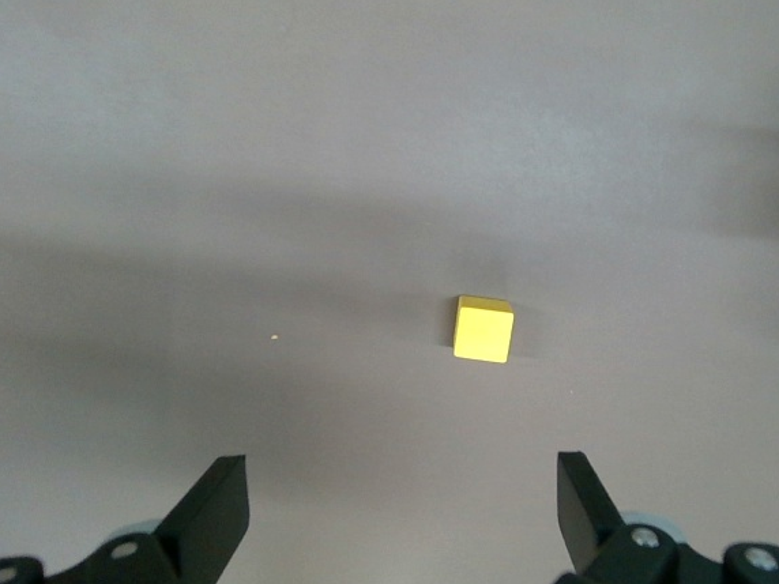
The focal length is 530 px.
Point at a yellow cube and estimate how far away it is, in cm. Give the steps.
Location: (484, 320)
Opposite edges: (479, 360), (487, 298)
Size in pixels = sqrt((487 - 479)^2 + (360 - 298)^2) = 63 px
Actual size ≈ 6.0 cm
Depth = focal length * actual size / size in pixels = 530 * 6.0 / 63 = 50.5 cm
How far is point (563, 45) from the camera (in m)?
0.489
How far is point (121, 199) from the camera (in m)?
0.524
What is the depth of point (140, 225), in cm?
52.9
